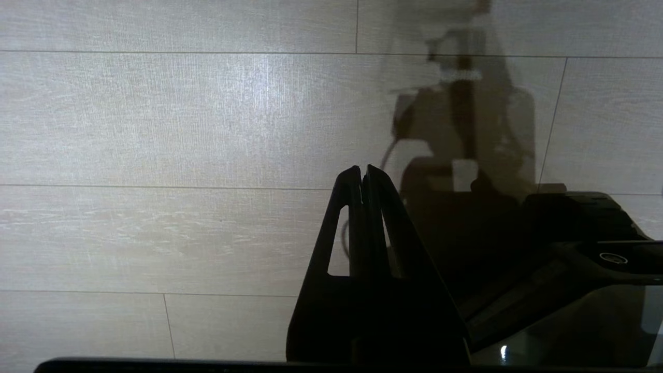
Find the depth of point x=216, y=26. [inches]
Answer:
about 17.8 inches
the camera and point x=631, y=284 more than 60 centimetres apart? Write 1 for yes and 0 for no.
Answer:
0
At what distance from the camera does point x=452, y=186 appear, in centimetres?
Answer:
about 51.5 centimetres
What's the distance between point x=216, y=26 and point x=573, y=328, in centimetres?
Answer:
about 52.8 centimetres
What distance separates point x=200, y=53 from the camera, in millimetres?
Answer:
about 462 millimetres
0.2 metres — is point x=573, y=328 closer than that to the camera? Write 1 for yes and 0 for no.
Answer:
0
